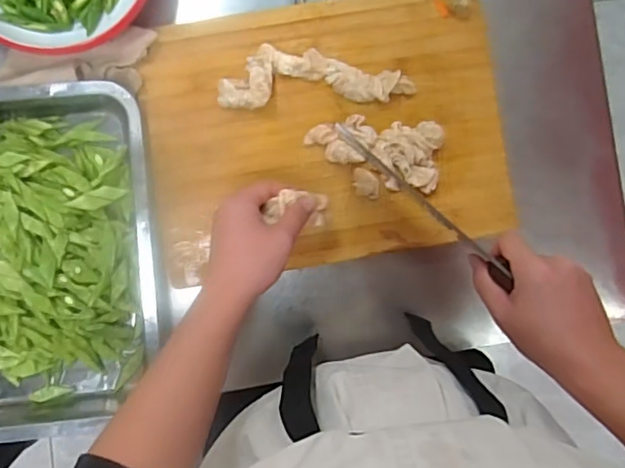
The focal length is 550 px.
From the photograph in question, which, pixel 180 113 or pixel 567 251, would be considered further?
pixel 567 251

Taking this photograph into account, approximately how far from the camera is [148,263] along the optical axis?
0.562m

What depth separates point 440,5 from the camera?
577 mm

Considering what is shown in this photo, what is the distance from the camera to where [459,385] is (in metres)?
0.476

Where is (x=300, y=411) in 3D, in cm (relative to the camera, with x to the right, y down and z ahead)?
(-1.0, 13.9, 45.4)

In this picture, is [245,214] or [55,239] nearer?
[245,214]

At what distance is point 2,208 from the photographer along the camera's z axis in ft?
1.731

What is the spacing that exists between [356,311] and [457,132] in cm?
23.0

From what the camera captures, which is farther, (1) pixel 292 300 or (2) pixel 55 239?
(1) pixel 292 300

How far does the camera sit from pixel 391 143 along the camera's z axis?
1.888 ft

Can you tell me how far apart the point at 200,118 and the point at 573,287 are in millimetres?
378

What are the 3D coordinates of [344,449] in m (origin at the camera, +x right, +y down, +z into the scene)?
(0.016, 0.113, 0.305)

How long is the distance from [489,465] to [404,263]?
1.213ft

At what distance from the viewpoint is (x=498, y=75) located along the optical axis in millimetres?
640

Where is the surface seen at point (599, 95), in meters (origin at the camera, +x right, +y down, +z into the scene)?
(0.329, -0.160, 0.636)

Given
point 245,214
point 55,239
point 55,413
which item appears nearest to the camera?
point 245,214

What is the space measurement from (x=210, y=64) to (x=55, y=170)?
192 millimetres

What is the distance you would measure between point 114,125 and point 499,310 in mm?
429

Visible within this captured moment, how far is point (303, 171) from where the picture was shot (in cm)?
59.2

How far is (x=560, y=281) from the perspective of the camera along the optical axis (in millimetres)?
448

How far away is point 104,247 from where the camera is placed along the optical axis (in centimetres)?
56.6

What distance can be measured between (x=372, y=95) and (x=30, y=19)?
36.0cm

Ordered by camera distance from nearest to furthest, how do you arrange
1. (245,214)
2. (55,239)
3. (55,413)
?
(245,214), (55,239), (55,413)
